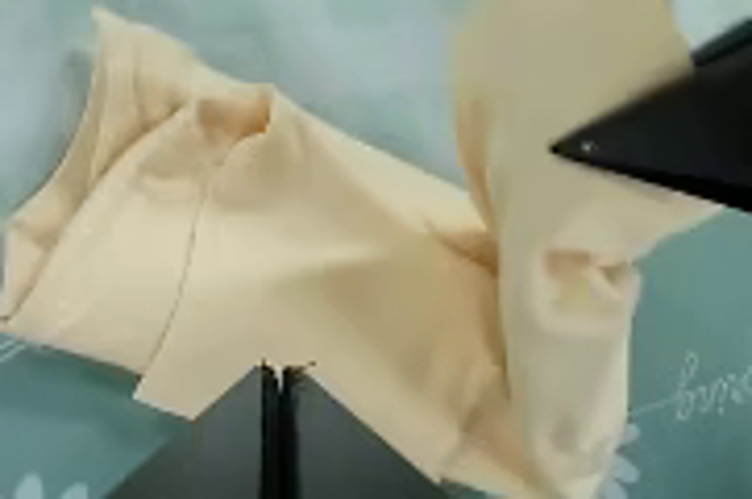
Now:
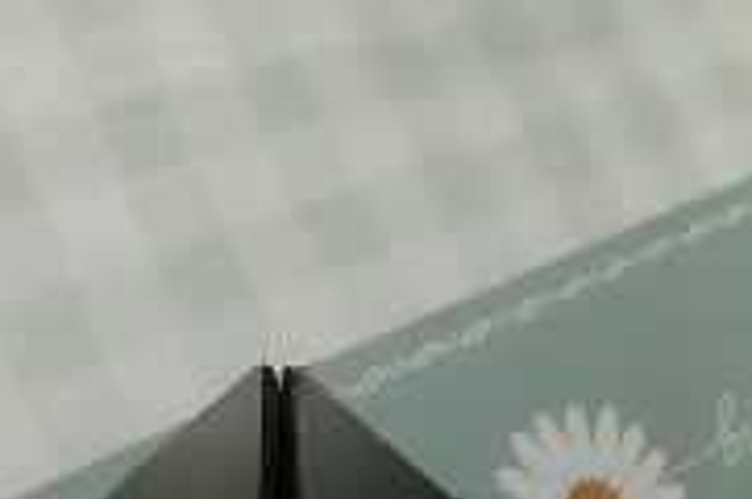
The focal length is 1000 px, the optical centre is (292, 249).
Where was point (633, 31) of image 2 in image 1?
out of view
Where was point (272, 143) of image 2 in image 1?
[343, 30]
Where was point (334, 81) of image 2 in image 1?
out of view
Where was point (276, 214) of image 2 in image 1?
[337, 94]
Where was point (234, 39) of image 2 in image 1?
out of view
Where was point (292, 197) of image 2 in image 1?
[354, 82]
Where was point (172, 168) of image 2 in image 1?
[253, 34]
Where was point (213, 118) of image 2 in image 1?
out of view
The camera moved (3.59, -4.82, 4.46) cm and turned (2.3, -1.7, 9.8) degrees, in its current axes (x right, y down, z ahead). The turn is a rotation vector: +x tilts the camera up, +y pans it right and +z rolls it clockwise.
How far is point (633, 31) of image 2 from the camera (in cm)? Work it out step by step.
Match in image 1: out of view, so can't triangulate
Estimated depth ≈ 62.3 cm
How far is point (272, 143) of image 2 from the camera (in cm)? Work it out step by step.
Match in image 1: (343, 30)
Lens distortion: small
Without the rotation = (343, 30) rotated by (-2.3, 1.7, -9.8) degrees = (338, 63)
Parallax in y = 63 - 143 = -80 px
Pixels from centre = 63 - 249 = -186 px
Depth = (focal length * move down - pixels from centre * move ahead) / parallax = (1000 * (-4.82) - (-186) * 4.46) / (-80) = (-4820 - (-829.56)) / (-80) = -3990.44 / (-80) = 49.9 cm
